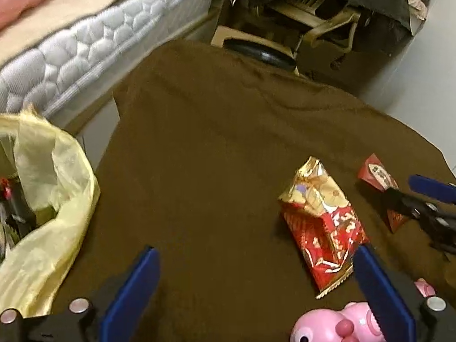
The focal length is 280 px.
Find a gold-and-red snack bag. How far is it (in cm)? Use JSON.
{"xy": [321, 226], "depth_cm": 16.6}
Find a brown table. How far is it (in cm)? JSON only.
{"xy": [213, 143], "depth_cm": 21.2}
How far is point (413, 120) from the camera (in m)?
1.002
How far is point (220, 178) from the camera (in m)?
0.191
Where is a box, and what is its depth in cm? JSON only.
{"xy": [379, 174], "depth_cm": 24.2}
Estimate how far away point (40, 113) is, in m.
0.264
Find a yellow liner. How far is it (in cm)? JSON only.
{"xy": [34, 205], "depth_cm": 15.2}
